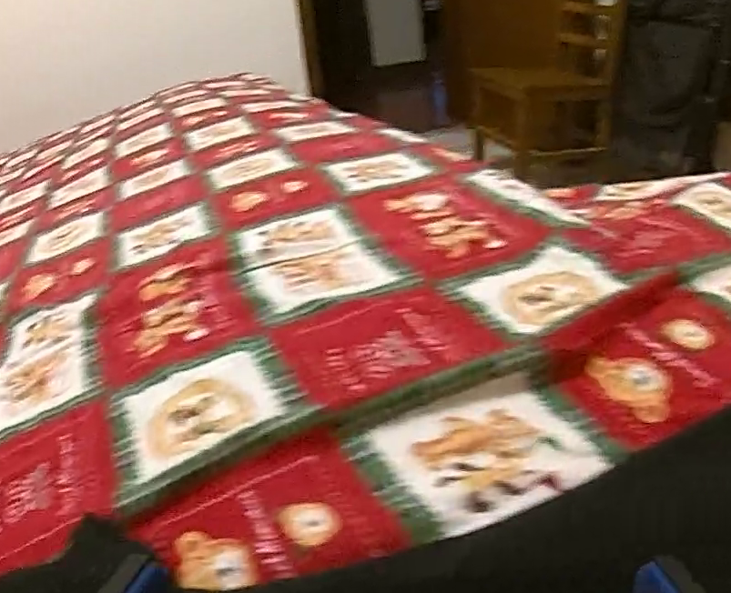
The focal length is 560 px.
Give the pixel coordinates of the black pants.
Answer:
(507, 571)

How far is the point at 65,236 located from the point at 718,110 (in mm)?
1661

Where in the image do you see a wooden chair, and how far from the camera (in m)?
(554, 82), 1.678 m

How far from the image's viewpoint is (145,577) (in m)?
0.090

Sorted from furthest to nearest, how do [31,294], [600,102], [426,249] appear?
[600,102]
[31,294]
[426,249]

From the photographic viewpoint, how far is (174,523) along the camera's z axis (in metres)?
0.194

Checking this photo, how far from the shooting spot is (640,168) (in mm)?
1678

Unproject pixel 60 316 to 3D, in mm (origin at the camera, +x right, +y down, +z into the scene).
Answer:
(-217, 5, 356)

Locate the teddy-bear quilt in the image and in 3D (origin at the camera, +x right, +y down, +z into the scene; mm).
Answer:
(197, 293), at (-105, -4, 338)

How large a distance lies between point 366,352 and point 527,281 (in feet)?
0.347

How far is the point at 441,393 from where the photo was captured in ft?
0.736

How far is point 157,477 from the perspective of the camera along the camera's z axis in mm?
204

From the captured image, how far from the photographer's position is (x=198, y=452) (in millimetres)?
210

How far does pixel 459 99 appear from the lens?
2.718 metres

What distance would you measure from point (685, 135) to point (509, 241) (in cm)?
146.9

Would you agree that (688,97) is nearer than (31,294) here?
No

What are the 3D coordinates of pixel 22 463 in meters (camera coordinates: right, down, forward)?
(-0.177, 0.076, 0.236)

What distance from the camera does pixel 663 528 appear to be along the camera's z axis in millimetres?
135

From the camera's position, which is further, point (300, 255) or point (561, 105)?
point (561, 105)

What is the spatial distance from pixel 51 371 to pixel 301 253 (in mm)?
175
